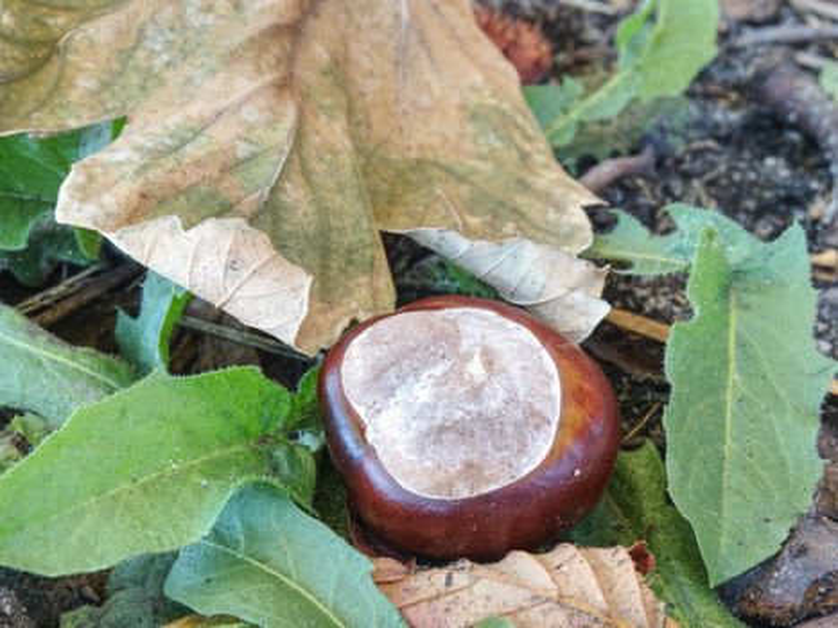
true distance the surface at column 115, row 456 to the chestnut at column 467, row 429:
1.4 inches
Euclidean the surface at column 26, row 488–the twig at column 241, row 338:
1.8 inches
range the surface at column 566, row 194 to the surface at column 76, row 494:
3.0 inches
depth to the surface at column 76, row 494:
7.0 inches
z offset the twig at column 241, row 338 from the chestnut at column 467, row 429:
1.3 inches
